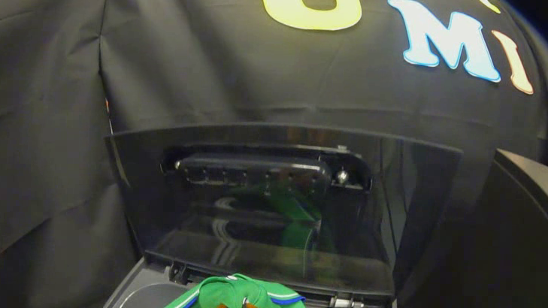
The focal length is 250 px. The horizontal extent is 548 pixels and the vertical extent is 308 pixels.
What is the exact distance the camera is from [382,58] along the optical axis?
24.74 inches

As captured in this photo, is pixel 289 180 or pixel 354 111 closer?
pixel 289 180

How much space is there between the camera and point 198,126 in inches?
8.29

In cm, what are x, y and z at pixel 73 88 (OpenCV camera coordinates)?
(-52.1, -24.9, 48.5)

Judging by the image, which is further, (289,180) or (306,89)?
(306,89)

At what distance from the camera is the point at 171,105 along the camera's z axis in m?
0.649

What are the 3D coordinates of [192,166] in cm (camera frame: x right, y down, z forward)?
(-7.5, 1.1, 21.9)

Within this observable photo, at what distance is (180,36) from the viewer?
60.4 cm

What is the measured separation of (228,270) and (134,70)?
653mm

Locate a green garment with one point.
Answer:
[235,295]

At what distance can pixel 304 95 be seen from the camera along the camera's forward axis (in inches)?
26.50

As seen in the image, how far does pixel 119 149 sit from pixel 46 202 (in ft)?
1.541

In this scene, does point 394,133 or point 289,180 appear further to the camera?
point 394,133

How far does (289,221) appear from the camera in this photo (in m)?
0.230

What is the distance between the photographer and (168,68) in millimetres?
620

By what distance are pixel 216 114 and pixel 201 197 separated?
0.480 metres

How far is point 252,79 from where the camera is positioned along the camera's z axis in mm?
662

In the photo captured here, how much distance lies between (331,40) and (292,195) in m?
0.619
